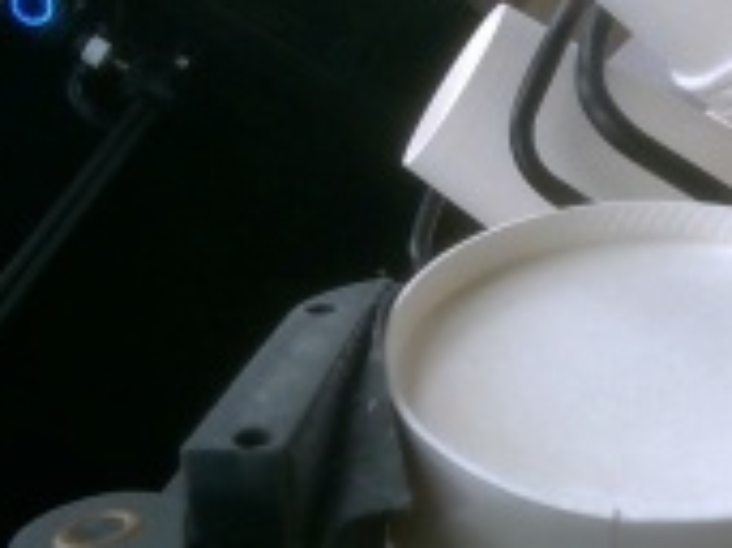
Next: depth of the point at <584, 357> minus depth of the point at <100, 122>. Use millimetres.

-1474 millimeters.

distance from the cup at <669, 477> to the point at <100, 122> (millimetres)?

Close to 1567 millimeters.

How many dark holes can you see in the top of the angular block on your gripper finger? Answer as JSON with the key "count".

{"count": 2}

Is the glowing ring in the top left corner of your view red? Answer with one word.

No

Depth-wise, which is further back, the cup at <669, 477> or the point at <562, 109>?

Farther: the point at <562, 109>

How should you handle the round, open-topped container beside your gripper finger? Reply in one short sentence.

Grip its side gently and keep it level in case there is something inside.

